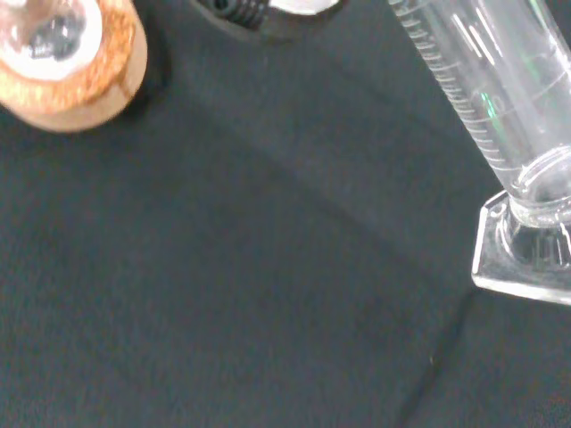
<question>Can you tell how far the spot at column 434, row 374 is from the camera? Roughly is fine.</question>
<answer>27 cm</answer>
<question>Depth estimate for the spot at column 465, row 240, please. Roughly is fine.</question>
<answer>28 cm</answer>
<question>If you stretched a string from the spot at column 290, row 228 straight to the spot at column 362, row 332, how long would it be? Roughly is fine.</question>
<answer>6 cm</answer>
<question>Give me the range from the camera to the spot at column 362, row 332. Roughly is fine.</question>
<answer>27 cm</answer>
